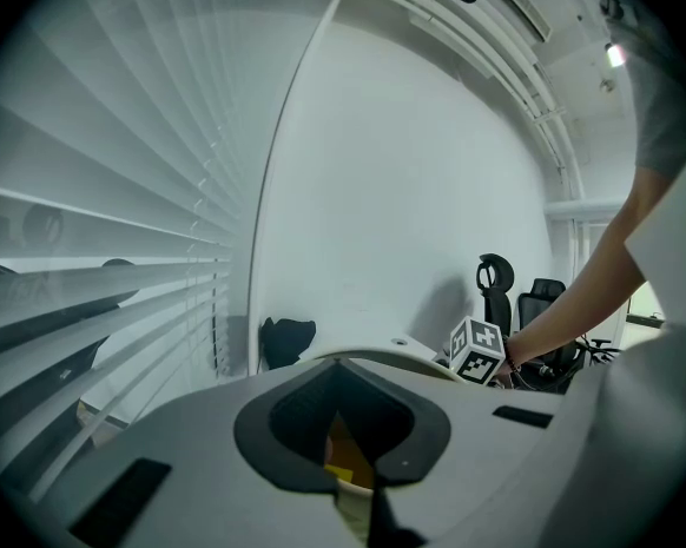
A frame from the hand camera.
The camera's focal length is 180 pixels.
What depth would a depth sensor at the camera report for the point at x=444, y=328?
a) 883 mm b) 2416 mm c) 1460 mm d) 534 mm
a
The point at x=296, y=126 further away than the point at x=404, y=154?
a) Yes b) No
b
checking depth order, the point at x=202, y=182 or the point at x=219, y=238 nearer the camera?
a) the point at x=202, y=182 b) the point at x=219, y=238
a
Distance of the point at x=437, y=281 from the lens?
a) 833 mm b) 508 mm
a
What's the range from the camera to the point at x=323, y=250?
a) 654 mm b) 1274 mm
a
